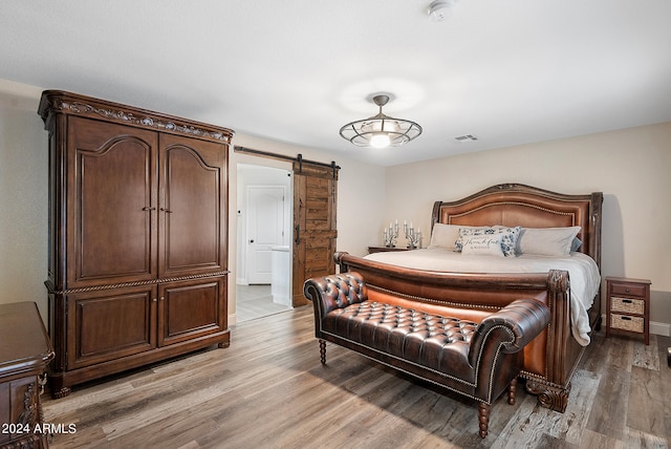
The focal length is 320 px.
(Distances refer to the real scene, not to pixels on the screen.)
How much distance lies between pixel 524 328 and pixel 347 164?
432 cm

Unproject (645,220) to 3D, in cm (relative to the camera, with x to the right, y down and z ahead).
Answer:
(365, -4, 379)

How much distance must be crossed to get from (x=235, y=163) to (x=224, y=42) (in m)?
2.14

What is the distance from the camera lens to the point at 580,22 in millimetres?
1850

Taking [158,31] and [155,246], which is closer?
[158,31]

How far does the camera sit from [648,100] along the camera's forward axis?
3.00 meters

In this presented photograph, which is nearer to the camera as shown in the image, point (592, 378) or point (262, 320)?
point (592, 378)

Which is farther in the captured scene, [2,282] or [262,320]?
[262,320]

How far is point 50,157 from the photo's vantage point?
2.55 meters

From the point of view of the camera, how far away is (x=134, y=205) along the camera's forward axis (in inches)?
107

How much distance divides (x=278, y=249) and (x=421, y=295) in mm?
2937

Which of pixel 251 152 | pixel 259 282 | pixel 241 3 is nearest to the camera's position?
pixel 241 3

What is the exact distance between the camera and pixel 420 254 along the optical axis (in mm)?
3873

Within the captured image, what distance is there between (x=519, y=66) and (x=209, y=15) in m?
2.15

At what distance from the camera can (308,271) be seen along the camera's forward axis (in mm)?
5059

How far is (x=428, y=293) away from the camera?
9.41ft

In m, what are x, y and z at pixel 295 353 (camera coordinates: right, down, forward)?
(-0.40, 1.28, 3.19)

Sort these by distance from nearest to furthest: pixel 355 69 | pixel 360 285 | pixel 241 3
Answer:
pixel 241 3 < pixel 355 69 < pixel 360 285

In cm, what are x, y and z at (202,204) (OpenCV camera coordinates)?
(-129, -20, 313)

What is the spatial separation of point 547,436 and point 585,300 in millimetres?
1345

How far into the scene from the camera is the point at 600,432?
1971mm

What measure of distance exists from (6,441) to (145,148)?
2209 millimetres

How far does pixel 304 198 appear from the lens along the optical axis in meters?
4.98
